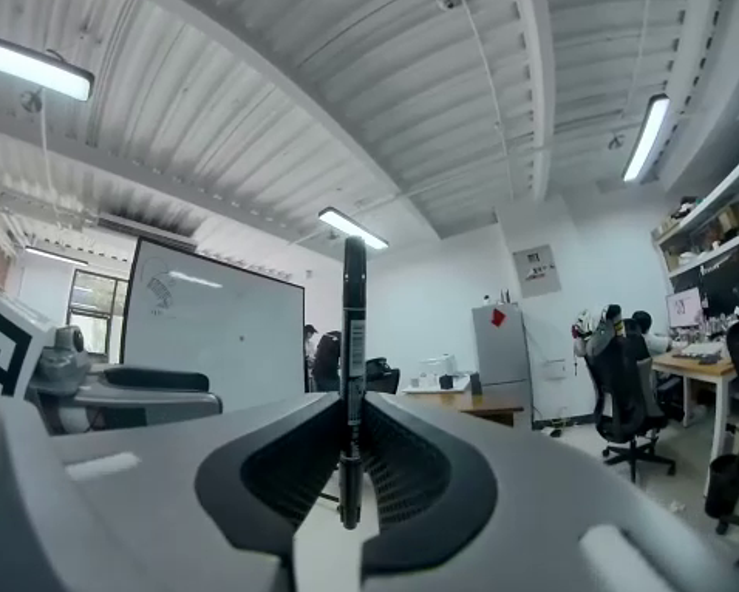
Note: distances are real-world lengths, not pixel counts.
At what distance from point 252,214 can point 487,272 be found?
3094 mm

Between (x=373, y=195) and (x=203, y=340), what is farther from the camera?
(x=373, y=195)

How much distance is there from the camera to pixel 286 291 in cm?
156.5

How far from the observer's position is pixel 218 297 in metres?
1.09

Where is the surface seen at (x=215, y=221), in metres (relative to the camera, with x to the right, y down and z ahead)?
(-2.024, -0.968, 2.621)

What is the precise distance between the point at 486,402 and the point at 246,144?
8.841ft

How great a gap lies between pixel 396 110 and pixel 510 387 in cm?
270.6

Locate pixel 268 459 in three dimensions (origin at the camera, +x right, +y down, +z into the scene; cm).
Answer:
(-3.1, 5.3, 6.3)

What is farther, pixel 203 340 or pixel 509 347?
pixel 509 347

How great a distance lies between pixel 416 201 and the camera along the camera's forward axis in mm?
2712

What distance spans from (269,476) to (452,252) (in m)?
3.44

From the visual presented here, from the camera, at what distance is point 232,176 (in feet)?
6.27

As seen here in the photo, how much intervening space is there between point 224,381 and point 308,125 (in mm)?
1849

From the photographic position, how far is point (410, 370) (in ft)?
10.81

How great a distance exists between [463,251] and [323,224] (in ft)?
6.44

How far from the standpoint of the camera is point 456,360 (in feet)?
9.75

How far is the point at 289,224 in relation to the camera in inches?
116.27

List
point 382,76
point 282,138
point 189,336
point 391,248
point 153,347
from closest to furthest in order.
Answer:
1. point 153,347
2. point 189,336
3. point 382,76
4. point 282,138
5. point 391,248

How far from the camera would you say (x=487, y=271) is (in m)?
2.92

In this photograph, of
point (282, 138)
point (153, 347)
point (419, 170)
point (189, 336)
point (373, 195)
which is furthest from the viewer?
point (373, 195)

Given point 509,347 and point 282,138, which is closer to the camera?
point 282,138

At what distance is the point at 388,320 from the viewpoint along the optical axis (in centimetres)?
361.0

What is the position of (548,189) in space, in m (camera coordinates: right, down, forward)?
(2.255, -1.290, 2.389)
